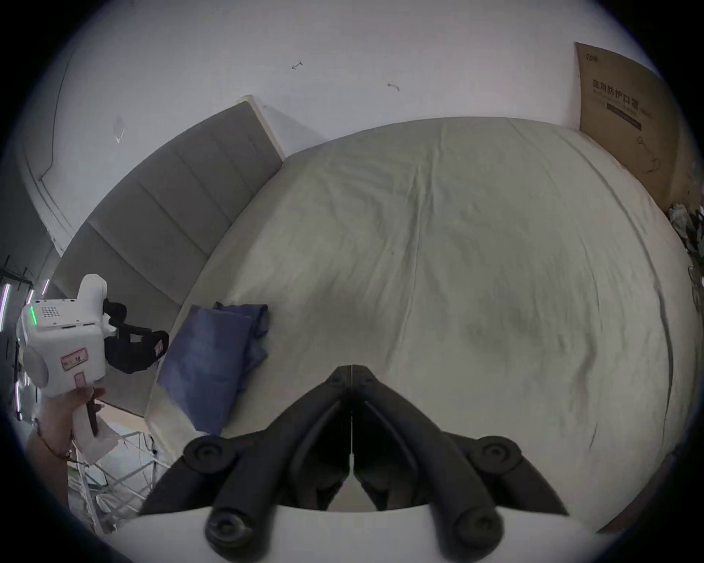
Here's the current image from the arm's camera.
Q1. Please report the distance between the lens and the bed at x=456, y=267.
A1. 23.7 centimeters

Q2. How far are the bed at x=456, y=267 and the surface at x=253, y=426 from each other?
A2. 32.5 centimeters

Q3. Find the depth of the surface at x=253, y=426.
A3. 20.2 centimeters

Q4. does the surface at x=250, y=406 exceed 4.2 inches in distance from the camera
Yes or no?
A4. yes

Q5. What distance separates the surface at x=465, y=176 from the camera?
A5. 33.8 centimeters

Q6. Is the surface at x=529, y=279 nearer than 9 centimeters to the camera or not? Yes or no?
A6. no

